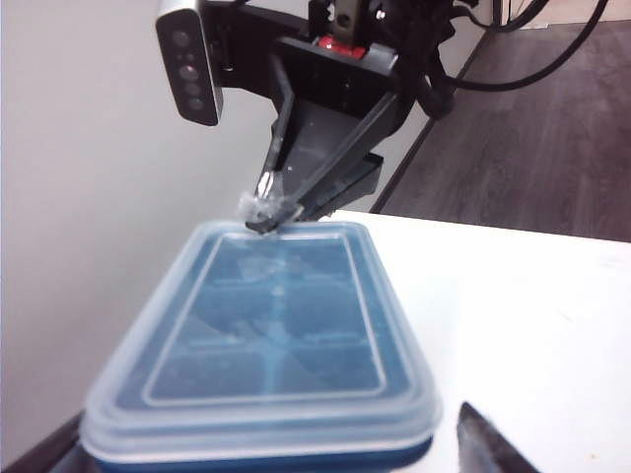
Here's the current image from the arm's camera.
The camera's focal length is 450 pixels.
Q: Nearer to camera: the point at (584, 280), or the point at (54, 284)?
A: The point at (584, 280).
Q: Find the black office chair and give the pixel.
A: I don't see the black office chair anywhere in the frame.
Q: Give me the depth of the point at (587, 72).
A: 231.2 cm.
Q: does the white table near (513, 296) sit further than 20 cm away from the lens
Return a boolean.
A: True
